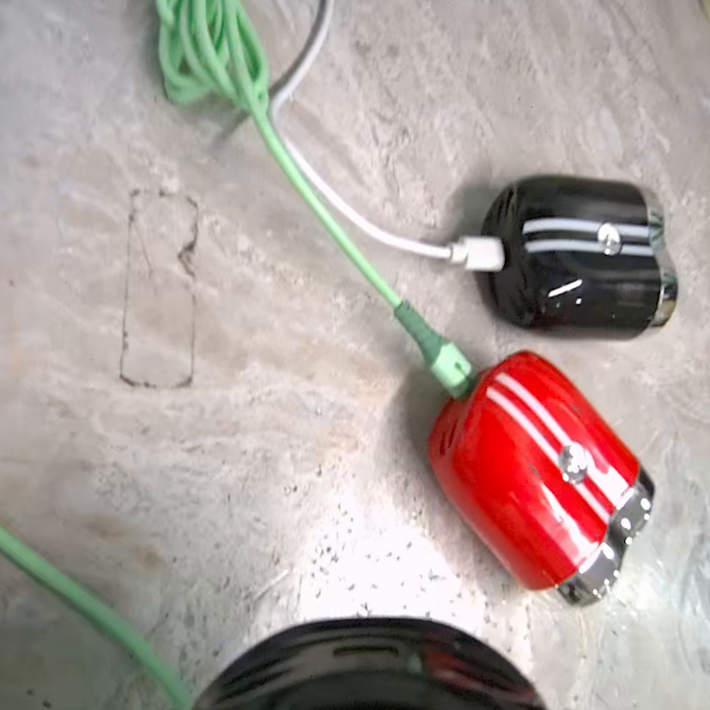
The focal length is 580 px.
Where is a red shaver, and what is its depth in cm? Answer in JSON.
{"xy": [532, 470], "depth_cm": 16.6}
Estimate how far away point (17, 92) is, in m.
0.155
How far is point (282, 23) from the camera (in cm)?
19.6
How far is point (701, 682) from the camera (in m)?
0.218
